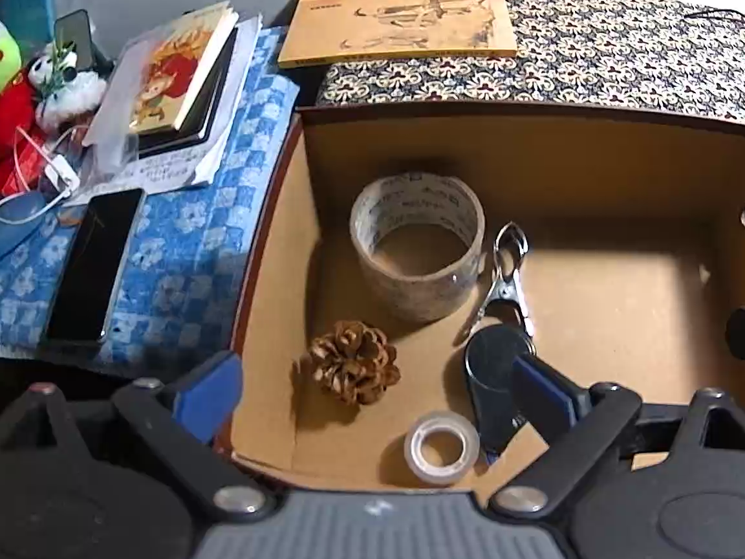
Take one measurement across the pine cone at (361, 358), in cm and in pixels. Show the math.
Actual size ~ 4.6 cm
Edge pixels: (322, 387), (388, 339)
Size in pixels = sqrt((388 - 322)**2 + (387 - 339)**2) = 82 px
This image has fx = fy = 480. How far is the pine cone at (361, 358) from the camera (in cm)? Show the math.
Distance from the camera = focal length * actual size / size in pixels = 480 * 4.6 / 82 = 26.9 cm
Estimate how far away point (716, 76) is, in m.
0.408
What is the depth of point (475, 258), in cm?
26.6
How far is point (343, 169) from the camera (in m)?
0.305
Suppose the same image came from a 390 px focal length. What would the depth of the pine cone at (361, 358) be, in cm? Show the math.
Distance from the camera = focal length * actual size / size in pixels = 390 * 4.6 / 82 = 21.9 cm
